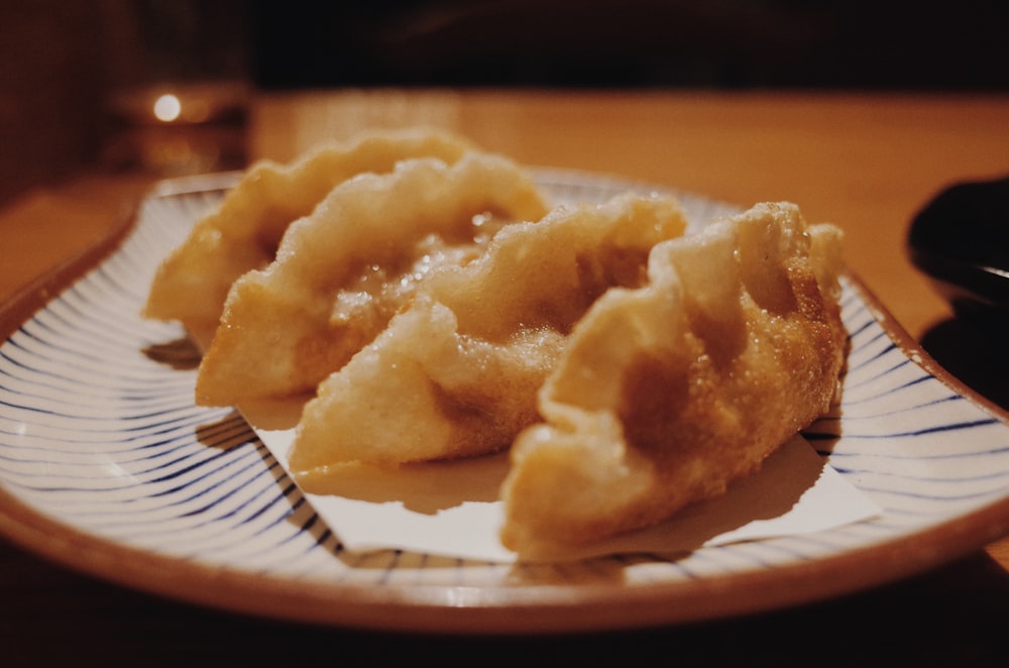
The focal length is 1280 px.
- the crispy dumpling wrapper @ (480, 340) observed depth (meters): 0.222
